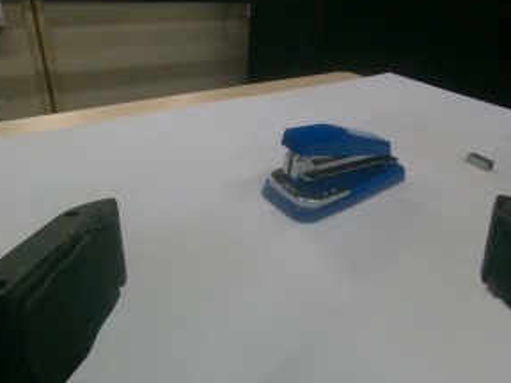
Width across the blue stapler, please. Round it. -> ~0.07 m.
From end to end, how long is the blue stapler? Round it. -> ~0.11 m.
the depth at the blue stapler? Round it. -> ~0.31 m.
